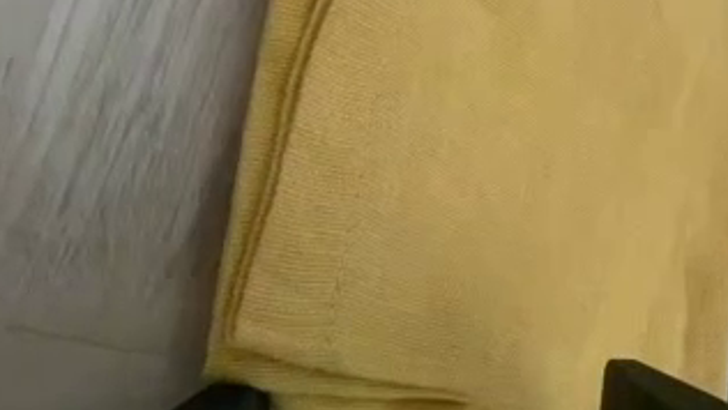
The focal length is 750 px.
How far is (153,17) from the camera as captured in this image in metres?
0.090

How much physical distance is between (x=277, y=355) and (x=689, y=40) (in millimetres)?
108

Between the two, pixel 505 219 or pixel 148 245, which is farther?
pixel 505 219

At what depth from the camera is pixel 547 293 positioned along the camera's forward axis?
0.129 m

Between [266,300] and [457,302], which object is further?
[457,302]

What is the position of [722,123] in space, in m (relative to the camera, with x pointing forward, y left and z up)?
(0.160, -0.076, 0.017)

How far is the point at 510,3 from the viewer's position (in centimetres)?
12.1

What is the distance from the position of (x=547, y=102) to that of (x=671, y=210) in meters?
0.043

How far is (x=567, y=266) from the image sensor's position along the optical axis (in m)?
0.132

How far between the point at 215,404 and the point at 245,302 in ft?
0.043

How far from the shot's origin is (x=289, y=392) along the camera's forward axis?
10.1 cm

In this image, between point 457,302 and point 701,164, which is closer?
point 457,302

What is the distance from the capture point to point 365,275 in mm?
105

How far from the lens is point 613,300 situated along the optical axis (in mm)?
140

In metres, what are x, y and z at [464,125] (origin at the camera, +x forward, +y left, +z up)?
(0.117, -0.015, 0.012)

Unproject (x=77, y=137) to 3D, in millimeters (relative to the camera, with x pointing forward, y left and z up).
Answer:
(85, 33, 8)

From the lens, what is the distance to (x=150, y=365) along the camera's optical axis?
3.63 inches

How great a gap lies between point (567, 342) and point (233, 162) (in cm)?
7.1

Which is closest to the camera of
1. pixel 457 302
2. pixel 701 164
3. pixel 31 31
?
pixel 31 31

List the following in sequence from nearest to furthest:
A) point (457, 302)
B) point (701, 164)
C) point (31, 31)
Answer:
1. point (31, 31)
2. point (457, 302)
3. point (701, 164)

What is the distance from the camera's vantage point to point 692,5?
0.152 meters

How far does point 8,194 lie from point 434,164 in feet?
0.193

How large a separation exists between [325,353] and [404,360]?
14mm
